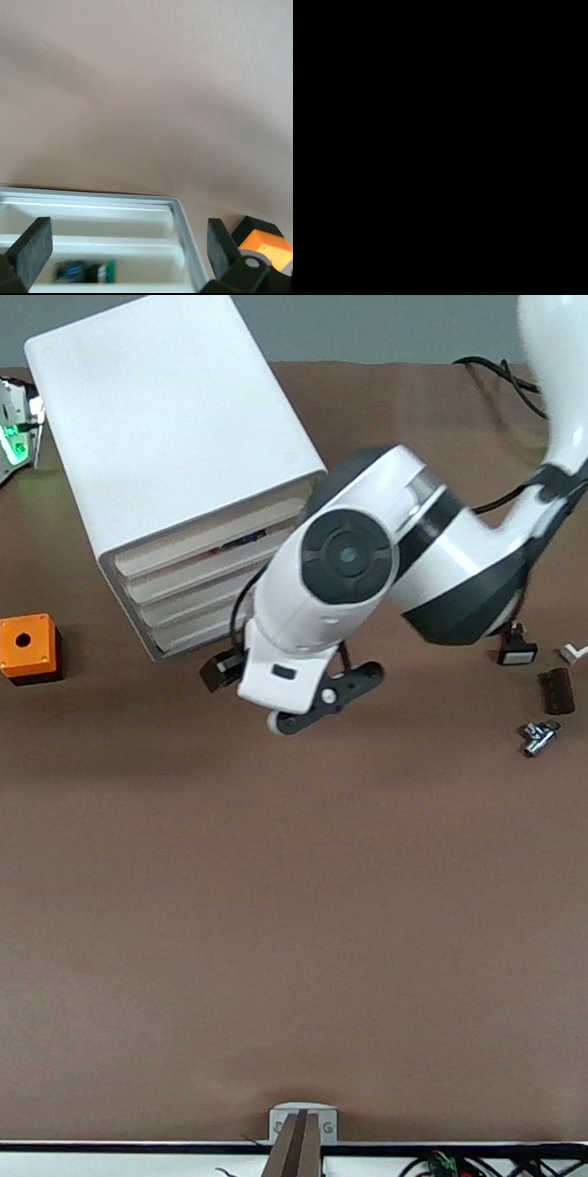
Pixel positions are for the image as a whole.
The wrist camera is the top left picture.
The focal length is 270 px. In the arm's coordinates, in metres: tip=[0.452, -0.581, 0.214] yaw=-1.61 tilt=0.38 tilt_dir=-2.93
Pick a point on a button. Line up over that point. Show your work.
Button: pixel (89, 272)
Going straight down, the gripper lands at: (122, 108)
Gap right in the picture ≈ -0.056 m
Gap up in the picture ≈ -0.188 m
Picture right, in the arm's axes = (cos(yaw), sin(yaw)) = (cos(-1.61), sin(-1.61)) = (-0.039, -0.999)
Picture up, in the arm's axes = (-sin(yaw), cos(yaw)) = (0.999, -0.039)
Move = gap right · picture right + gap up · picture up = -0.056 · (-0.039, -0.999) + (-0.188) · (0.999, -0.039) = (-0.186, 0.063) m
Goal = tip + move = (0.452, -0.581) + (-0.186, 0.063) = (0.266, -0.518) m
Distance to move = √((-0.186)² + 0.063²) = 0.196 m
Already lined up (within 0.02 m)? 0.196 ≥ 0.02, so no
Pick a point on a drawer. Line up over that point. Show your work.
Drawer: pixel (82, 197)
Going straight down, the gripper lands at: (122, 108)
Gap right in the picture ≈ -0.068 m
Gap up in the picture ≈ -0.136 m
Picture right, in the arm's axes = (cos(yaw), sin(yaw)) = (cos(-1.61), sin(-1.61)) = (-0.039, -0.999)
Picture up, in the arm's axes = (-sin(yaw), cos(yaw)) = (0.999, -0.039)
Move = gap right · picture right + gap up · picture up = -0.068 · (-0.039, -0.999) + (-0.136) · (0.999, -0.039) = (-0.133, 0.073) m
Goal = tip + move = (0.452, -0.581) + (-0.133, 0.073) = (0.319, -0.508) m
Distance to move = √((-0.133)² + 0.073²) = 0.152 m
Already lined up (within 0.02 m)? 0.152 ≥ 0.02, so no
